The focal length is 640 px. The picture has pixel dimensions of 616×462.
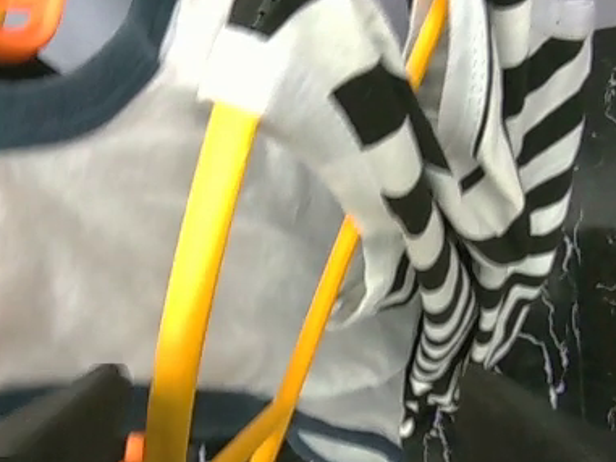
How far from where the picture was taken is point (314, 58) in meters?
0.136

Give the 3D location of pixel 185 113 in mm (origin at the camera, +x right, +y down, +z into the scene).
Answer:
(-39, -37, 207)

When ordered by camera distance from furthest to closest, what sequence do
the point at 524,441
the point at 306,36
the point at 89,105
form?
the point at 89,105 > the point at 306,36 > the point at 524,441

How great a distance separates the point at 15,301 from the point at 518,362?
0.421m

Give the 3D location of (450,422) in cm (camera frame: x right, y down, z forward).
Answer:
(2.5, 3.3, 10.8)

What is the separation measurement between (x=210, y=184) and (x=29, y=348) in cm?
6.1

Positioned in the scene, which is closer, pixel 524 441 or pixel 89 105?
pixel 524 441

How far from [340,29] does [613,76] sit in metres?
0.488

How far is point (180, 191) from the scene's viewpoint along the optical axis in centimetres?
21.3

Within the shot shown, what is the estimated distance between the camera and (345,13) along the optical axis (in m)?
0.138

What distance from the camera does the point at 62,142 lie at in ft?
0.568

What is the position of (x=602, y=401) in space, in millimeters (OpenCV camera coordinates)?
(217, 125, 457)

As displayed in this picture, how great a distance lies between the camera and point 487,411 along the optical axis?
0.362ft

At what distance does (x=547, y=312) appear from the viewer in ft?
1.618

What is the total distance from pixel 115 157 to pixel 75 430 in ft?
0.363

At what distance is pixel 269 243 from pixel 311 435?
0.111 m

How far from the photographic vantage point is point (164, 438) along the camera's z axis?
0.415ft

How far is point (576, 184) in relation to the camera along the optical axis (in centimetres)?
52.3

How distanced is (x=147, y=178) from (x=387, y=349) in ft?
0.705

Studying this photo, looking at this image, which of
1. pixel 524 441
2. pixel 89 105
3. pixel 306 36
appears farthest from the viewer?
pixel 89 105

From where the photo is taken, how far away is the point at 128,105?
192 millimetres
